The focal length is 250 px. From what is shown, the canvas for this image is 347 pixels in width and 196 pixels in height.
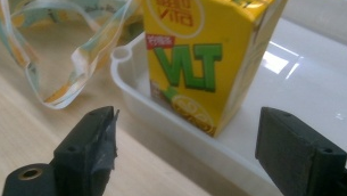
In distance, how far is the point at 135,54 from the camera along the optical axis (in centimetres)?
19.4

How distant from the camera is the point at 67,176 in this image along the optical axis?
65mm

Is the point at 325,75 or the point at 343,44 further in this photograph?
the point at 343,44

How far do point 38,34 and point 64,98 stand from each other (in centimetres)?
11.0

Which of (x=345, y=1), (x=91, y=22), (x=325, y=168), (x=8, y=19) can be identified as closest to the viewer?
(x=325, y=168)

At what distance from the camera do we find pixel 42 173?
6.2 cm

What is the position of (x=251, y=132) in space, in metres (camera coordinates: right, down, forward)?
(0.061, 0.027, 0.195)

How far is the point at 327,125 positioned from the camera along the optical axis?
0.20m

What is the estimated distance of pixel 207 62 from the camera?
0.13 metres

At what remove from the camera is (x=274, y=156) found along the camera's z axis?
0.291 ft

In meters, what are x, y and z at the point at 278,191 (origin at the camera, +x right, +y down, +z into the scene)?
(0.056, 0.050, 0.133)

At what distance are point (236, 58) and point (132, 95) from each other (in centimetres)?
7.3

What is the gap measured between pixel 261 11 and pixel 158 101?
0.11m

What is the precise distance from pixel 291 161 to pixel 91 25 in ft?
0.64

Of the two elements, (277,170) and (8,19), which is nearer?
(277,170)

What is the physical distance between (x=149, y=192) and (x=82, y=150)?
111mm

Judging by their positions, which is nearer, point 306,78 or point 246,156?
point 246,156

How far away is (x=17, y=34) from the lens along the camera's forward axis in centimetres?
17.5

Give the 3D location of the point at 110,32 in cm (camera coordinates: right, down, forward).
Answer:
(-4.8, -5.0, 18.9)

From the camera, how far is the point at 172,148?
0.606ft

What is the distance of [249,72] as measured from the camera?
15.0 centimetres

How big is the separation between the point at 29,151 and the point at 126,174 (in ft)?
0.25

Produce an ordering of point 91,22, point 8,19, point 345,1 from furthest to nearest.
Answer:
point 345,1 → point 91,22 → point 8,19
